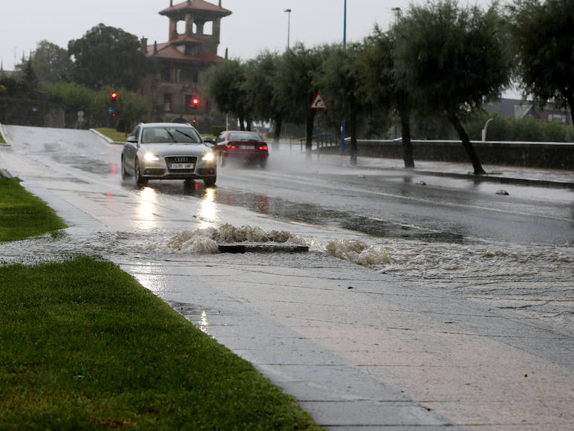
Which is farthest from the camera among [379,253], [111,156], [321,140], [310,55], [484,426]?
[321,140]

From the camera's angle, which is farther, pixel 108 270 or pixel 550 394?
pixel 108 270

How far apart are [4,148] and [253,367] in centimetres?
5074

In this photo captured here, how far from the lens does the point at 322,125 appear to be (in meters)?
61.5

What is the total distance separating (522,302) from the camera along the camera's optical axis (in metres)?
7.28

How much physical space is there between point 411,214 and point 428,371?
11.4m

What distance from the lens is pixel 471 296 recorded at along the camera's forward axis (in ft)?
24.6

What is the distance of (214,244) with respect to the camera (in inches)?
364

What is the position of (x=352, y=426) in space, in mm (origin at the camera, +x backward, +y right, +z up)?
(-3701, 282, -908)

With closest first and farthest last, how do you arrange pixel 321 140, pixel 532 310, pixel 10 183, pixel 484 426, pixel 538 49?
pixel 484 426 → pixel 532 310 → pixel 10 183 → pixel 538 49 → pixel 321 140

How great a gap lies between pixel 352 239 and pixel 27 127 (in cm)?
7325

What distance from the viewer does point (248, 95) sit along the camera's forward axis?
60.1 meters

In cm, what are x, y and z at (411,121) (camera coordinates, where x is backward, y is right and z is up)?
(-3869, 562, 423)

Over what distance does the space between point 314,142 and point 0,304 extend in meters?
70.5

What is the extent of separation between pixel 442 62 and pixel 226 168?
9621 mm

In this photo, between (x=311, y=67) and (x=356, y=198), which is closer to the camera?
(x=356, y=198)

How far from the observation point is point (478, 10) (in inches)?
1281

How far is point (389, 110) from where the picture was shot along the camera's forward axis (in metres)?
38.2

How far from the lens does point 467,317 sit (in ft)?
20.9

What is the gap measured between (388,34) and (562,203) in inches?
728

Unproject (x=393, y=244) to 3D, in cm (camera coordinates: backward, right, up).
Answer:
(-1067, 132, -36)

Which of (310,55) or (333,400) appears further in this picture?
(310,55)

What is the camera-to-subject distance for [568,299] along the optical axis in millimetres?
7516
